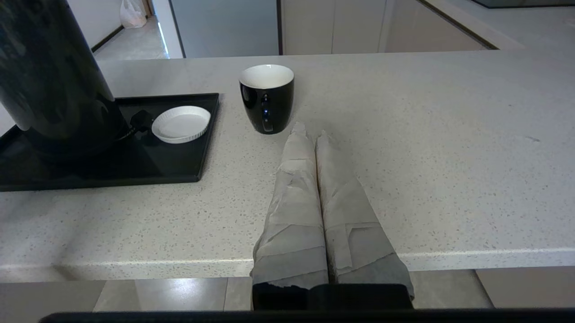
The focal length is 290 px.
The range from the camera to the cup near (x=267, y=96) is 436 mm.
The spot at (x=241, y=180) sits 418 mm from the camera.
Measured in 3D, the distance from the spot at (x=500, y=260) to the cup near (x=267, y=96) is 364 mm.
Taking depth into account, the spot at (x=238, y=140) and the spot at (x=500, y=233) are 389 mm apart.
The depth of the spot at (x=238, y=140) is 489 mm.
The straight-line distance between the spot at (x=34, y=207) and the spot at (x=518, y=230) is 624 mm.
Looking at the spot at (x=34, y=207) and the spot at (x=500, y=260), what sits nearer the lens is the spot at (x=500, y=260).
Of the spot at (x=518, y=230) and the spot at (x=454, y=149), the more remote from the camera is the spot at (x=454, y=149).
